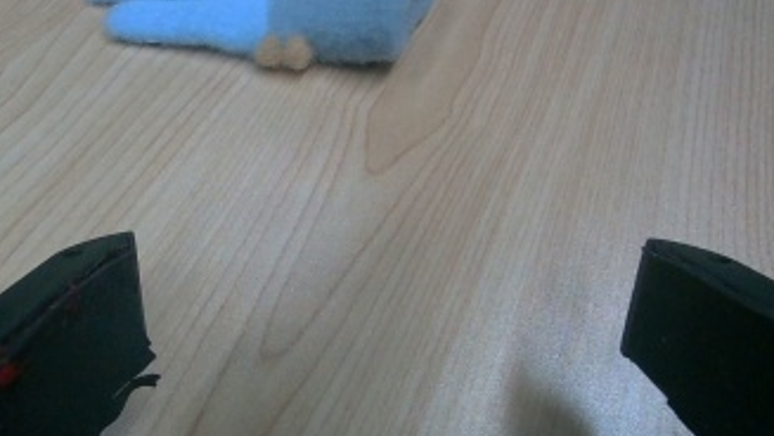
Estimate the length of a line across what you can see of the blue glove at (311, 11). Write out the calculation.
Physical size ~ 10.9 cm
Endpoints: (110, 11), (424, 11)
Size in pixels = 424 - 110 = 314 px
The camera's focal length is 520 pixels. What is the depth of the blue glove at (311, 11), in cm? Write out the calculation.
Depth = focal length * physical size / size in pixels = 520 * 10.9 / 314 = 18.1 cm
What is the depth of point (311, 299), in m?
0.12
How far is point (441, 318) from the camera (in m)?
0.12
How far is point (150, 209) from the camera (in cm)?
13.7
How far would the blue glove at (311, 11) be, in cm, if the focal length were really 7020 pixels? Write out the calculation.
Depth = focal length * physical size / size in pixels = 7020 * 10.9 / 314 = 243.7 cm
